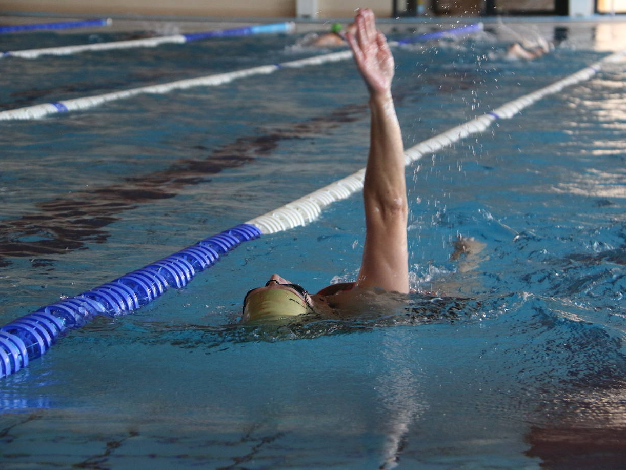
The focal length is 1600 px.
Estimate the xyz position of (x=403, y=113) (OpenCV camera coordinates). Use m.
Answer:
(0.79, -1.06, 13.98)

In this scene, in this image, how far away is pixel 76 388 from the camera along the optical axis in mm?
4040

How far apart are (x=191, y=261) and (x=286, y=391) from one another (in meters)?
2.43

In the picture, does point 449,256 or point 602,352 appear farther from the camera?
point 449,256

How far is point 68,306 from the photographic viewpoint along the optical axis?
16.7ft

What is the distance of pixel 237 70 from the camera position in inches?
748

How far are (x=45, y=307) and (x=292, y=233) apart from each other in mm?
2578

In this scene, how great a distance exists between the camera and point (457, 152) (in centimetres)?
1094

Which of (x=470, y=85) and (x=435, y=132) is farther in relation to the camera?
(x=470, y=85)

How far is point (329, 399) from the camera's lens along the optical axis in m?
3.87

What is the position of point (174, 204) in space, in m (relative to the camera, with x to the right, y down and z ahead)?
(-0.72, -0.16, 8.30)

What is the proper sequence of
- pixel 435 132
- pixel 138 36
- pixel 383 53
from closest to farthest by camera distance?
pixel 383 53
pixel 435 132
pixel 138 36

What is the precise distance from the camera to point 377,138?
4.63 m

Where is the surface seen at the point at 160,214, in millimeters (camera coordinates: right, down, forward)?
(-754, -103, 7938)

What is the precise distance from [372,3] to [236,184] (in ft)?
83.6

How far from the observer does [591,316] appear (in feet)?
16.7

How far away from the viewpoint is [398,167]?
4.72 meters

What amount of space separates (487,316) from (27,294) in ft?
5.43

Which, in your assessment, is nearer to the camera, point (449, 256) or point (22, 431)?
point (22, 431)

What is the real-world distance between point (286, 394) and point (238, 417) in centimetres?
31

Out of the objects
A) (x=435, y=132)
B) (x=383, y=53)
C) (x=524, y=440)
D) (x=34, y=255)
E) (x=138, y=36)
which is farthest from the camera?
(x=138, y=36)

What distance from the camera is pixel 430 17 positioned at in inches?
1320

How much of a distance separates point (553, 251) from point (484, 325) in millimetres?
2047
